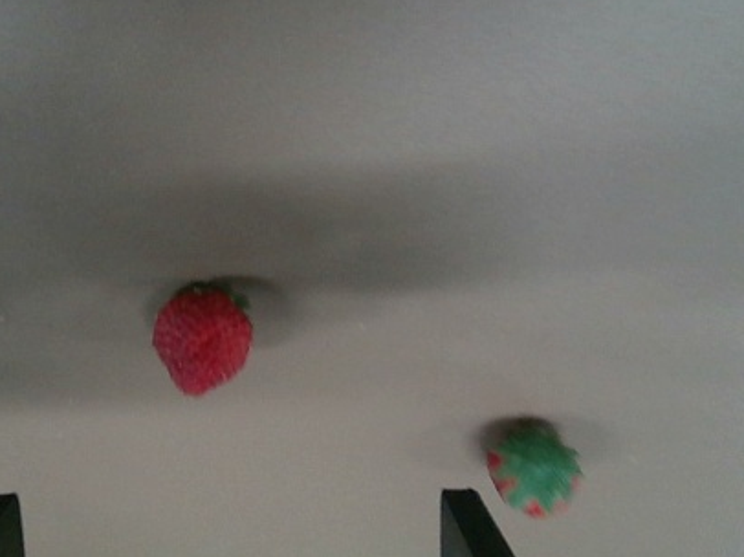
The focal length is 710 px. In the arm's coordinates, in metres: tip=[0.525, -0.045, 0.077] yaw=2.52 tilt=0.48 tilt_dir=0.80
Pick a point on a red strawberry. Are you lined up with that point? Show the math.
Red strawberry: pixel (204, 325)
Going straight down, the gripper lands at: (264, 278)
Gap right in the picture ≈ -0.018 m
Gap up in the picture ≈ -0.004 m
Picture right, in the arm's axes = (cos(yaw), sin(yaw)) = (cos(2.52), sin(2.52)) = (-0.813, 0.582)
Picture up, in the arm's axes = (-sin(yaw), cos(yaw)) = (-0.582, -0.813)
Move = gap right · picture right + gap up · picture up = -0.018 · (-0.813, 0.582) + (-0.004) · (-0.582, -0.813) = (0.017, -0.007) m
Target = tip + move = (0.525, -0.045) + (0.017, -0.007) = (0.542, -0.052) m
Distance to move = √(0.017² + (-0.007)²) = 0.018 m
Lined up (within 0.02 m)? 0.018 < 0.02, so yes
